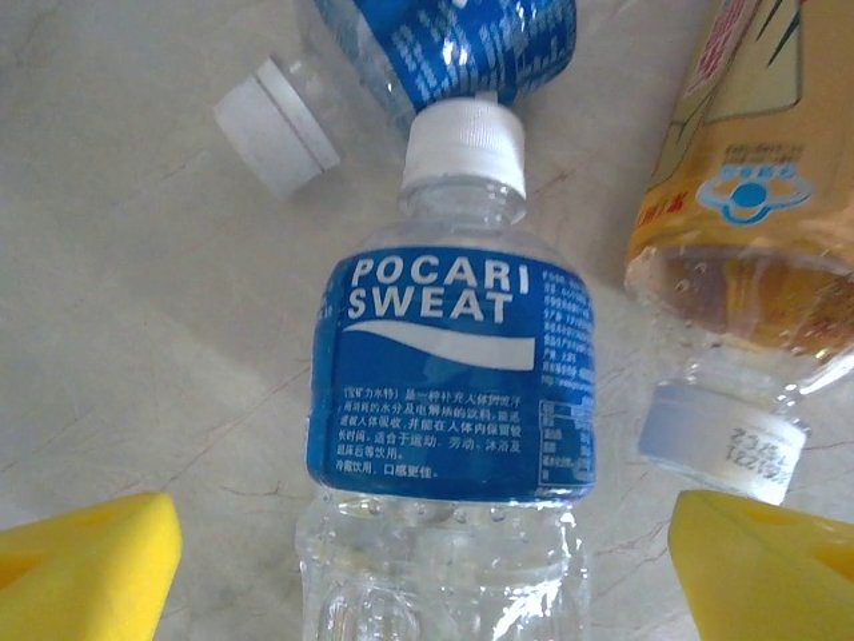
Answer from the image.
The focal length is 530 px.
Operator: A puck slides from the orange juice bottle near (742, 247) horizontally toward the left border of the image. Will it go over the image's central vertical line? Return JSON.
Robot: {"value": "yes"}
Operator: Working left-to-right across the frame, which of the blue-labelled bottle near (451, 457) and the orange juice bottle near (742, 247) gets handled last, the orange juice bottle near (742, 247) or the blue-labelled bottle near (451, 457)? Return JSON.
Robot: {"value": "the orange juice bottle"}
